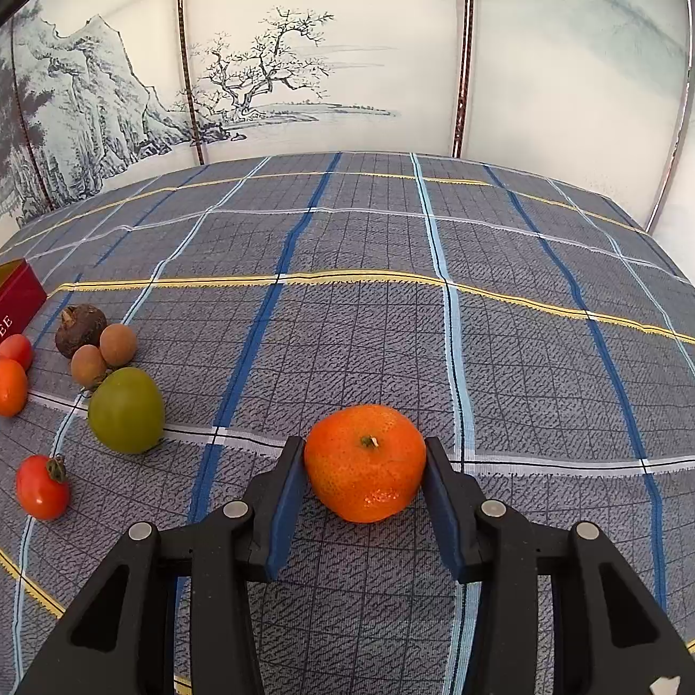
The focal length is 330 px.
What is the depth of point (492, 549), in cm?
6.3
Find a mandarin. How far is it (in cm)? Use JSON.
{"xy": [364, 462], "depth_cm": 9.2}
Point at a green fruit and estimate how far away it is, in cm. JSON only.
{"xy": [125, 409], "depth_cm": 10.7}
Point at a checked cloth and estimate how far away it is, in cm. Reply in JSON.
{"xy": [524, 331], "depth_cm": 17.1}
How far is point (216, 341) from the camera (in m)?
0.166
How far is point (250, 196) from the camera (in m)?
0.298
